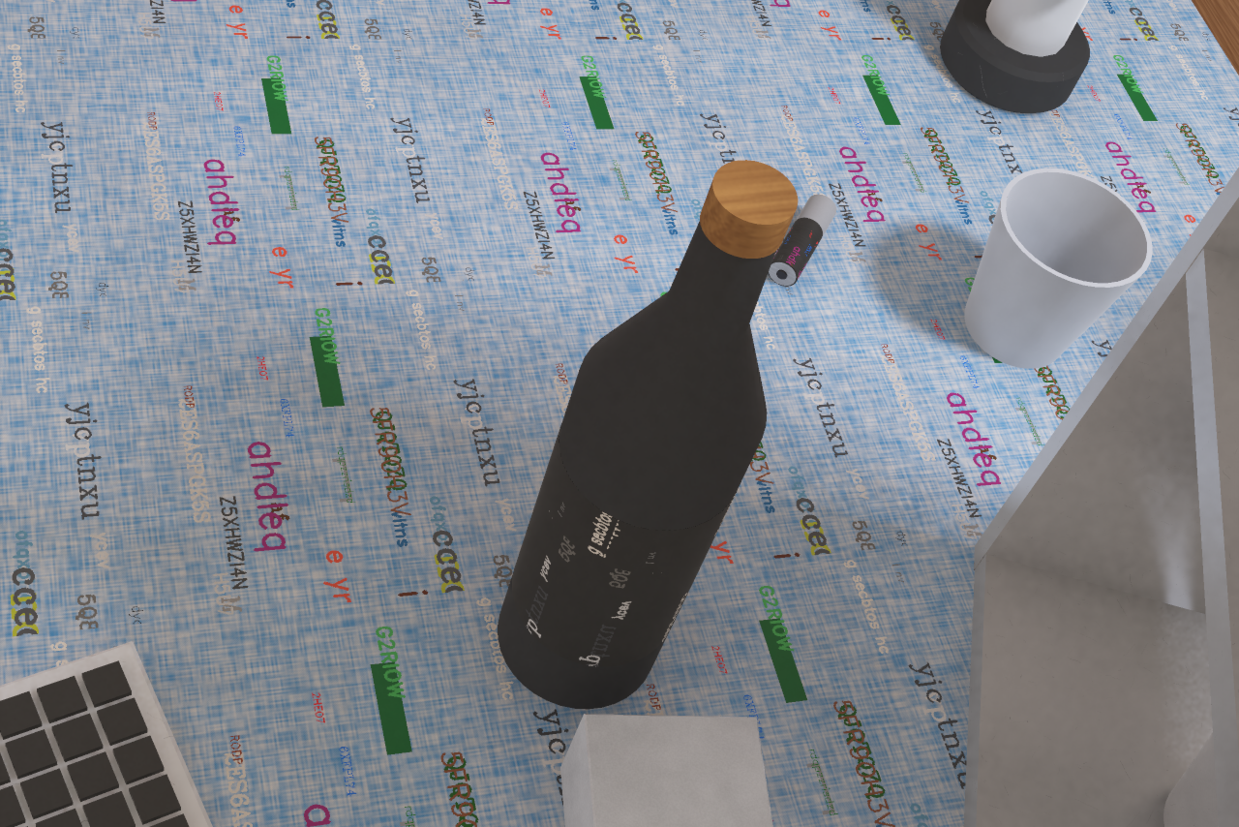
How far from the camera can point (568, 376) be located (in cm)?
91.7

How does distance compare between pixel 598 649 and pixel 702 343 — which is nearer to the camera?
pixel 702 343

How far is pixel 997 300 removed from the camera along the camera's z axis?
37.90 inches

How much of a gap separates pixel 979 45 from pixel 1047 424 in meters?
0.28

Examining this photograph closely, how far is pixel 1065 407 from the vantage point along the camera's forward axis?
983 mm

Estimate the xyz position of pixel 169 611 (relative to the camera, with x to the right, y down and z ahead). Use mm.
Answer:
(-202, 89, 783)

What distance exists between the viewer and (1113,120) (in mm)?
1151

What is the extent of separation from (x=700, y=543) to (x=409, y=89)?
42.6cm

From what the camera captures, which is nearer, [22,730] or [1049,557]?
[22,730]

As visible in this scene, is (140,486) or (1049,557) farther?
(1049,557)

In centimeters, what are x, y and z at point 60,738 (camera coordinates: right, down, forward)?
(-23.0, 13.4, 71.8)

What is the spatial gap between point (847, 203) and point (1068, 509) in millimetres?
274

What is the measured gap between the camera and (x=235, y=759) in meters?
0.75

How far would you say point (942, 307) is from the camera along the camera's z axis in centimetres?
100.9

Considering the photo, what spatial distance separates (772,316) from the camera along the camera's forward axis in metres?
0.97

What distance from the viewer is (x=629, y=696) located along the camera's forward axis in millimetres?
809

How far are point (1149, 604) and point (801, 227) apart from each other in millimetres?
284
